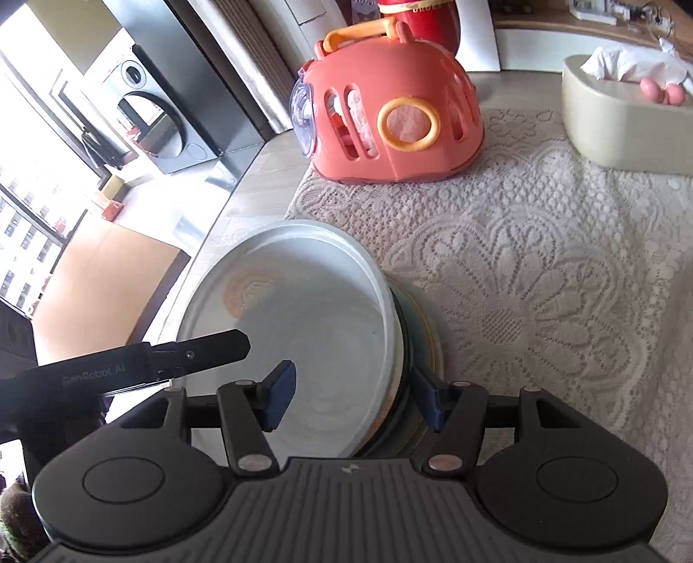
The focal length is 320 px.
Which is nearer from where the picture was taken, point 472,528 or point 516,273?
point 472,528

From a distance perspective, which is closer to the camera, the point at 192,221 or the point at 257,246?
the point at 257,246

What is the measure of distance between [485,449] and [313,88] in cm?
36.0

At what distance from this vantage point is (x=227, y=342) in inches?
6.52

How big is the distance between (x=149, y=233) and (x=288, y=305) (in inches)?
67.62

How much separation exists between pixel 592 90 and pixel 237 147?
64.16 inches

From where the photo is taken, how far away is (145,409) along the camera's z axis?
71mm

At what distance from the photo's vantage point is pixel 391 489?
49 mm

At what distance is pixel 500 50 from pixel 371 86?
1313mm

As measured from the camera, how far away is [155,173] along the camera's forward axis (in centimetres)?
183.4

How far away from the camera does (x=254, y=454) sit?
5.7 centimetres

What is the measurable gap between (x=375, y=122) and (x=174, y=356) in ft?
0.86

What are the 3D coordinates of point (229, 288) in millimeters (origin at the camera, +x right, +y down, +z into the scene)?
(-70, -2, 180)

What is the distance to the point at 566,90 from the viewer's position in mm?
250

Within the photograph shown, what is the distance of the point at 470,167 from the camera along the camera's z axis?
1.104 feet

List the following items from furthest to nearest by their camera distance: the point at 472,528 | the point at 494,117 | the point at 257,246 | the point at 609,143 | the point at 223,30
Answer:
the point at 223,30 → the point at 494,117 → the point at 609,143 → the point at 257,246 → the point at 472,528

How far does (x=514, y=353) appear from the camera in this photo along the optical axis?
0.751 ft

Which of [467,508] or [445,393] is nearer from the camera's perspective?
[467,508]

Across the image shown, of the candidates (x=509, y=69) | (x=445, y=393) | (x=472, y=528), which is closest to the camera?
(x=472, y=528)

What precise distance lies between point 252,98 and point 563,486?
1586 millimetres

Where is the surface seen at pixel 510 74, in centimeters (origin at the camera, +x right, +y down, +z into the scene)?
(71.4, -96.6, 106.7)

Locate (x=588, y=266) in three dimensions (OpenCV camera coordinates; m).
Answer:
(0.215, -0.022, 0.234)

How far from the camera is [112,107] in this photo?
124.8 centimetres
